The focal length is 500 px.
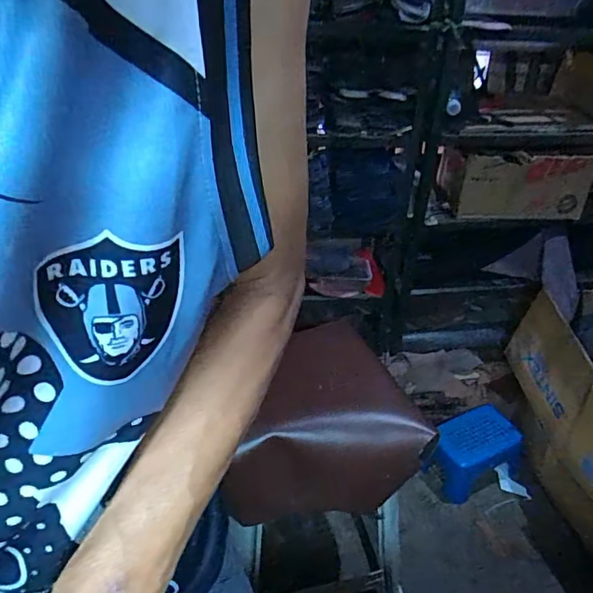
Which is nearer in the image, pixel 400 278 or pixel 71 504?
pixel 71 504

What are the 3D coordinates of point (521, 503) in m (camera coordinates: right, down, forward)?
(0.646, 0.595, 1.352)

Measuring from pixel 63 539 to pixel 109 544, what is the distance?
0.036 metres

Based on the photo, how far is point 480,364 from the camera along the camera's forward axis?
1658mm

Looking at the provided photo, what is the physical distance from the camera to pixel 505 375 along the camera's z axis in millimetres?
1567

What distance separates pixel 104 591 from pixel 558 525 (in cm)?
138.5

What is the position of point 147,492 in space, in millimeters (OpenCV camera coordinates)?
(-85, 114, 289)

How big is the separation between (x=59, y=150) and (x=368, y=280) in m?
1.368

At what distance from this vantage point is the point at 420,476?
57.34 inches

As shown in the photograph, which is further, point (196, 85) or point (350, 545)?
point (350, 545)

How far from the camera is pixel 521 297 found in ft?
5.027

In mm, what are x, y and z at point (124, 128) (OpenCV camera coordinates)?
(-61, -60, 189)

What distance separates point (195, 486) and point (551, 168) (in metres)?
1.364

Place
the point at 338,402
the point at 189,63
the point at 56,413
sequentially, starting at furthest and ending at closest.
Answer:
1. the point at 338,402
2. the point at 56,413
3. the point at 189,63

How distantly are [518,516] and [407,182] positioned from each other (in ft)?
3.207

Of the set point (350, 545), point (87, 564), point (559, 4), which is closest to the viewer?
point (87, 564)

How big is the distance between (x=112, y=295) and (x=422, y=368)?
146.8cm

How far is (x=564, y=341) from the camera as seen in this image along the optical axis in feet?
4.085

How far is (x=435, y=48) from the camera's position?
110.9 centimetres

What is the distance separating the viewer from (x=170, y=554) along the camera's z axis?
0.284m

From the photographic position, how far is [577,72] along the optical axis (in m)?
1.472

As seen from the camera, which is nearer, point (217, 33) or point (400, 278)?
point (217, 33)

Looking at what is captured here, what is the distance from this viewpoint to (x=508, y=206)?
4.511ft
